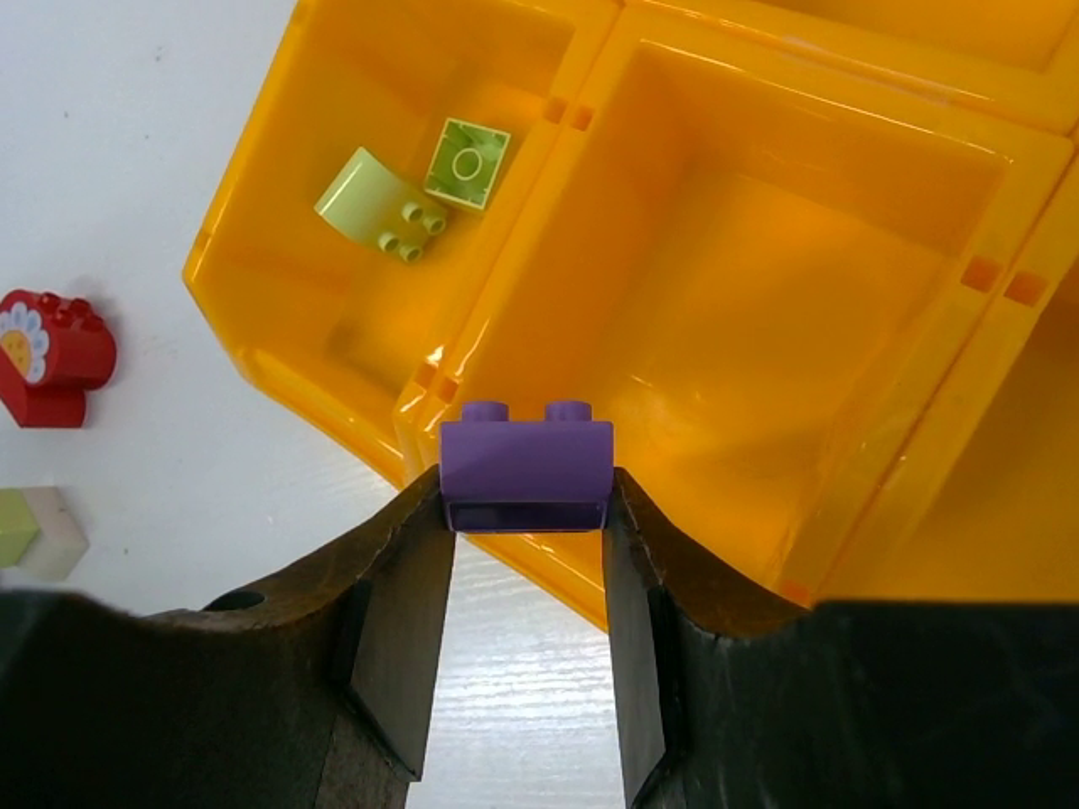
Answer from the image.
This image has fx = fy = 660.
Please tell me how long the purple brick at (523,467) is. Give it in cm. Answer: 3.3 cm end to end.
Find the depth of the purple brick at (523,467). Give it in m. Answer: The purple brick at (523,467) sits about 0.124 m away.
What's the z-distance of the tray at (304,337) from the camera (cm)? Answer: About 29.9 cm from the camera.
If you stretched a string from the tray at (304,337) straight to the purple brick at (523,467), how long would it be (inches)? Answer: I'd say 8.2 in.
